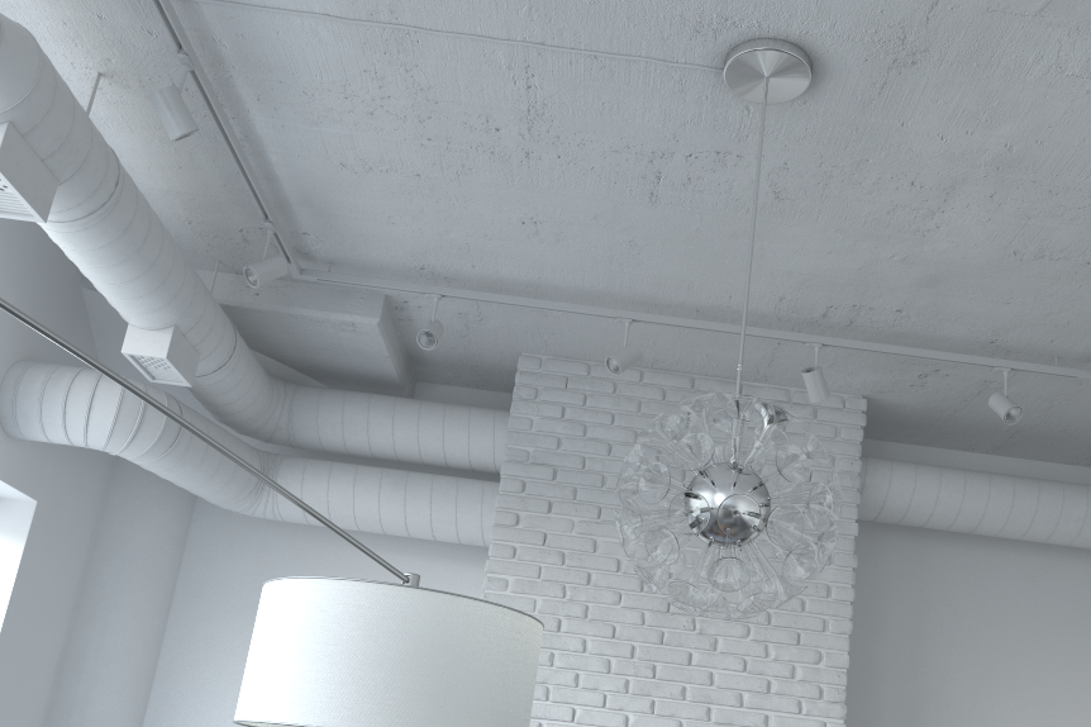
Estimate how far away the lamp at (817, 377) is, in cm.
462.1
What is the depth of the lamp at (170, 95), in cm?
324.8
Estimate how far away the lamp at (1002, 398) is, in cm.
463.3
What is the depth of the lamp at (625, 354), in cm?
460.6
